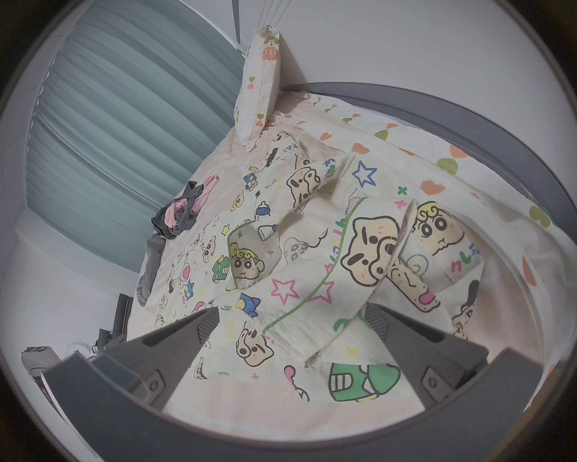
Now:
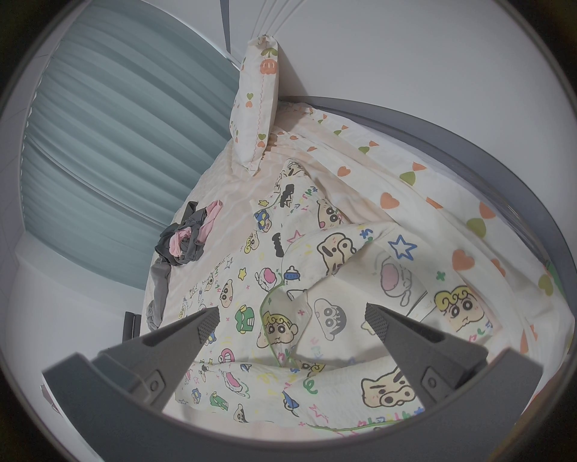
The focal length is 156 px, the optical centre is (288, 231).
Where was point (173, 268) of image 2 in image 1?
[167, 242]
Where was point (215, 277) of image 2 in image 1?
[201, 236]
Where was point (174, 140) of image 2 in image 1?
[180, 125]
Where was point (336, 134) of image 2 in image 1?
[326, 112]
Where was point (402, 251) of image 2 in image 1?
[364, 177]
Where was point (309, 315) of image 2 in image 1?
[278, 256]
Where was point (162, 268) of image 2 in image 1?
[157, 242]
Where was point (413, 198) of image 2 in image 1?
[383, 147]
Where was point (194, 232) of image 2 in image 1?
[189, 203]
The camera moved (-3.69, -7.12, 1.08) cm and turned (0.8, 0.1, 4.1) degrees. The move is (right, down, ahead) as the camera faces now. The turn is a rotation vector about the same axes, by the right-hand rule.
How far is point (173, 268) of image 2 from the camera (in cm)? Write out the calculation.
Match in image 1: (167, 242)
Lens distortion: too large to triangulate
Estimated depth ≈ 63.0 cm
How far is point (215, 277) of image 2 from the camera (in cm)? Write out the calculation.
Match in image 1: (201, 236)
Lens distortion: too large to triangulate
Estimated depth ≈ 32.6 cm
